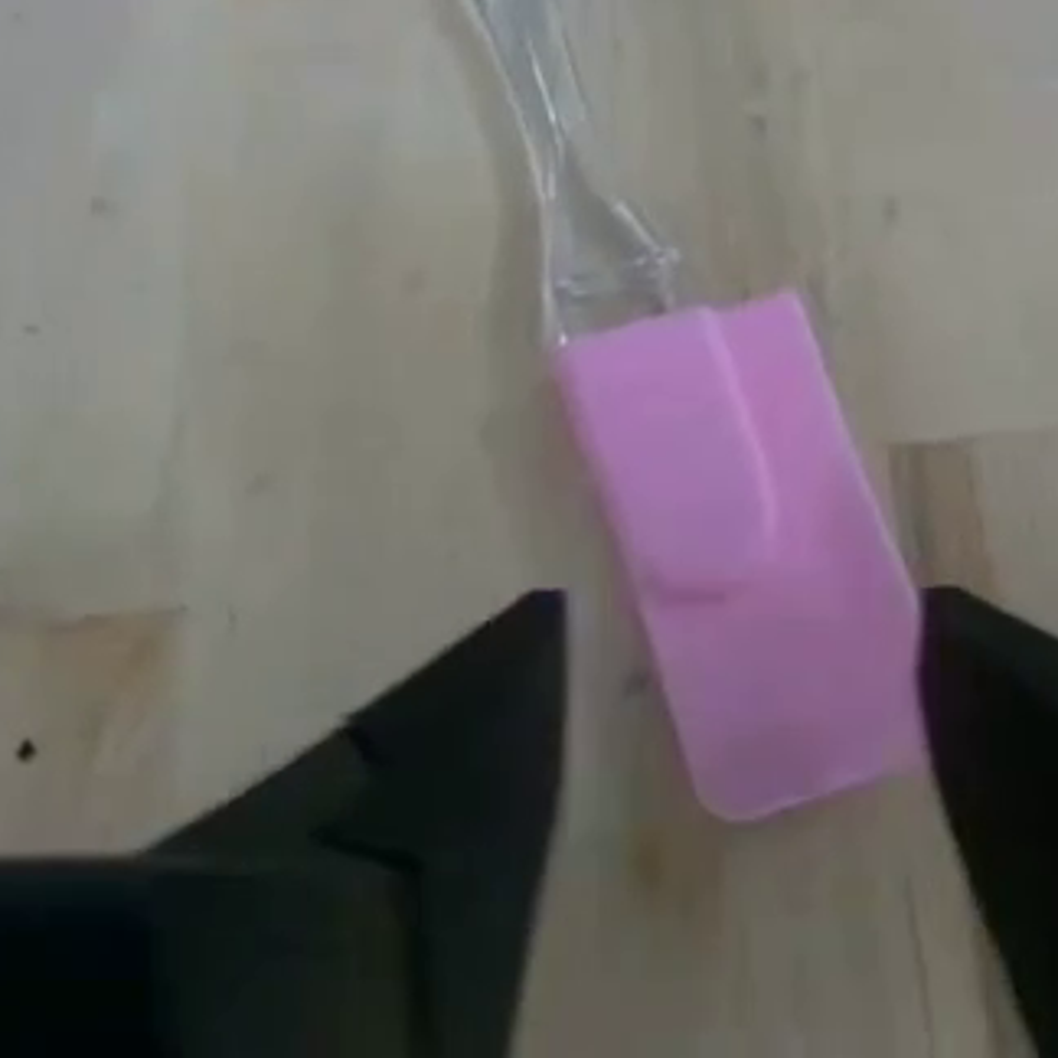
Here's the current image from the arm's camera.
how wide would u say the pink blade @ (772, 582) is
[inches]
about 1.2 inches
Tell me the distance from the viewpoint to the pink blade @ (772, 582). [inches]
about 5.0 inches
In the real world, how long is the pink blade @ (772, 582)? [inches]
about 2.4 inches
